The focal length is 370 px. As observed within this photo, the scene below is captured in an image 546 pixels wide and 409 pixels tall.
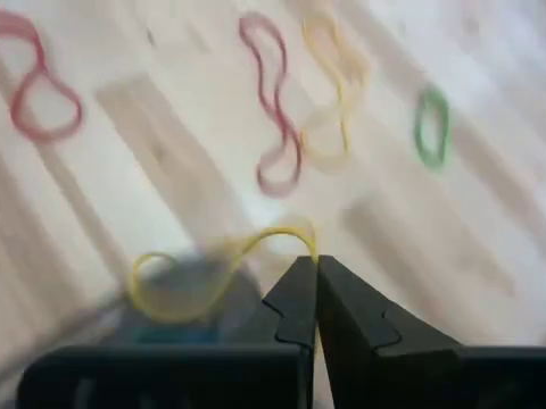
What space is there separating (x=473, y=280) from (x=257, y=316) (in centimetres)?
24.4

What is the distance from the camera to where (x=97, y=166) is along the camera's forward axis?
0.712 ft

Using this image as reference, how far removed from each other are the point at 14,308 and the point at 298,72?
0.783 feet

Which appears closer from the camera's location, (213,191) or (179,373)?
(179,373)

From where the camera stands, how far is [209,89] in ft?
0.853

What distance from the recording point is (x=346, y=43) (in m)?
0.319

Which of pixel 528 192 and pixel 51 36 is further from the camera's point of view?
pixel 528 192

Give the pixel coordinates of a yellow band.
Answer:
[199, 278]

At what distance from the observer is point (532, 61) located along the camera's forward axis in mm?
393

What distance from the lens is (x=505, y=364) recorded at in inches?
1.39

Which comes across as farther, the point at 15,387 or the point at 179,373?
the point at 15,387

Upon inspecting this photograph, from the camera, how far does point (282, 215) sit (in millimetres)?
239

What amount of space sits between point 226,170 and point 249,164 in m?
0.017

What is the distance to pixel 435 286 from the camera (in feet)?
0.820

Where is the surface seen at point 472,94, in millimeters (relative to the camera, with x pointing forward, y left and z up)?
(342, -187, 103)

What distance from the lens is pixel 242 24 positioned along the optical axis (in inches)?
11.54

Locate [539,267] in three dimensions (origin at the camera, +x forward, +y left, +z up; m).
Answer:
(0.282, -0.209, -0.049)
